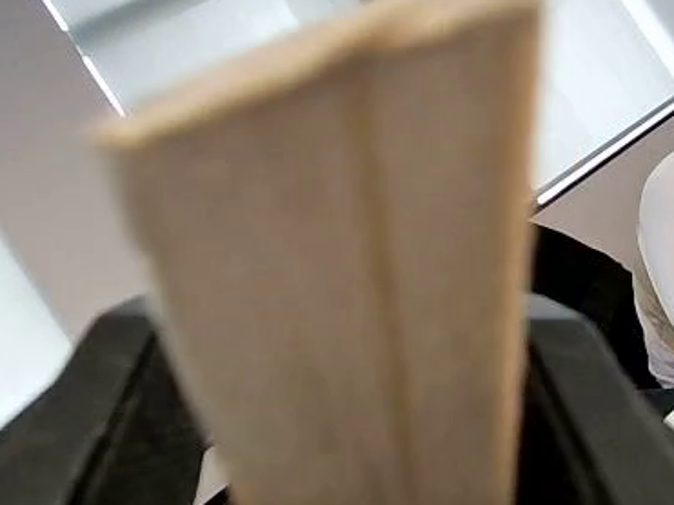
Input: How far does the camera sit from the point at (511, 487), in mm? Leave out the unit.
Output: 62
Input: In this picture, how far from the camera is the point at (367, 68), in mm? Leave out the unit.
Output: 46
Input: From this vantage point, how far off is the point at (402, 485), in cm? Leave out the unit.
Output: 6.0
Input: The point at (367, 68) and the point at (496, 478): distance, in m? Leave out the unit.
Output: 0.045
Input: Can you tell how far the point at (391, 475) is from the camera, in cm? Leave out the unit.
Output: 5.9
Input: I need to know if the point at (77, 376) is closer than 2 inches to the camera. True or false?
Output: False
